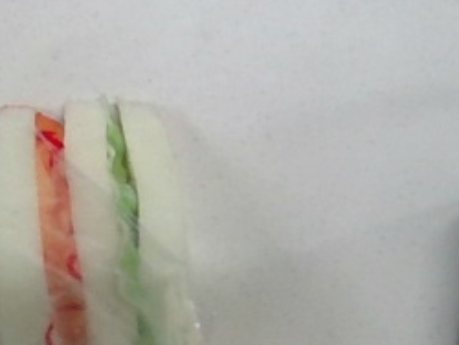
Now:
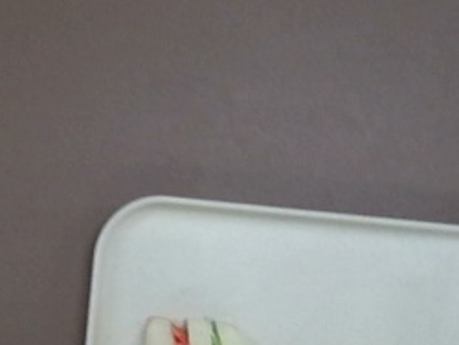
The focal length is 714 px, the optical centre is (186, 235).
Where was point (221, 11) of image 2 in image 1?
out of view
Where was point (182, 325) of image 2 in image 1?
[57, 115]
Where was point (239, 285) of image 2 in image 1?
[154, 32]
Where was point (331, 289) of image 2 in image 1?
[320, 21]
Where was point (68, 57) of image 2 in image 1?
out of view
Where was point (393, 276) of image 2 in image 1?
out of view
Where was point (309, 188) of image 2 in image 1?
out of view
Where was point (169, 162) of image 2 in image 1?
out of view
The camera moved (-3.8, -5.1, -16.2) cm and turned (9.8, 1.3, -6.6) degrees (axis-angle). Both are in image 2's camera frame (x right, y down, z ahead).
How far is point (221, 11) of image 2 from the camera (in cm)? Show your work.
Match in image 1: out of view, so can't triangulate
Depth by eye ≈ 38.6 cm
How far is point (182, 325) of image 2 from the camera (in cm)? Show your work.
Match in image 1: (57, 115)
Lens distortion: small
Without the rotation = (57, 115) rotated by (-9.8, -1.3, 6.6) degrees = (50, 223)
Disparity in x = 50 - 182 = -132 px
Pixels from centre = 50 - 186 = -136 px
Depth = (focal length · move right - pixels from centre · move ahead) / disparity = (714 · (-3.8) - (-136) · (-16.2)) / (-132) = (-2713.2 - 2203.2) / (-132) = -4916.4 / (-132) = 37.2 cm
